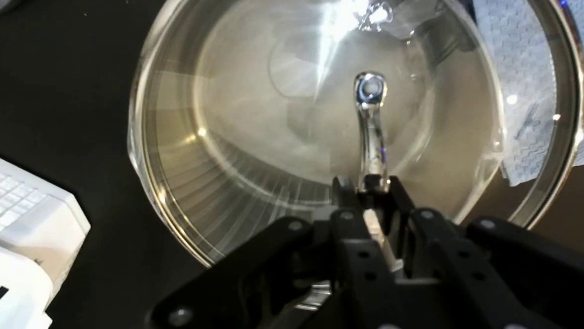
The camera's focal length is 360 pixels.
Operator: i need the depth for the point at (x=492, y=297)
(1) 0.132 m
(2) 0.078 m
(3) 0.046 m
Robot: 2
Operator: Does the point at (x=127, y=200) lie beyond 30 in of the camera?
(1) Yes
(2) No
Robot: 2
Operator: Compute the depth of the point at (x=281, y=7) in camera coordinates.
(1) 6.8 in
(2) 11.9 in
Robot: 2
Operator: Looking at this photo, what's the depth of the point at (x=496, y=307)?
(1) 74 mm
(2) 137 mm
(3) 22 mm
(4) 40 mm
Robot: 1
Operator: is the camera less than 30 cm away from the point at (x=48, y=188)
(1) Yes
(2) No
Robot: 2
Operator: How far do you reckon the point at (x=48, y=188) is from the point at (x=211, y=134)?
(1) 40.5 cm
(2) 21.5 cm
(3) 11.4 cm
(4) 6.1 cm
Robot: 2
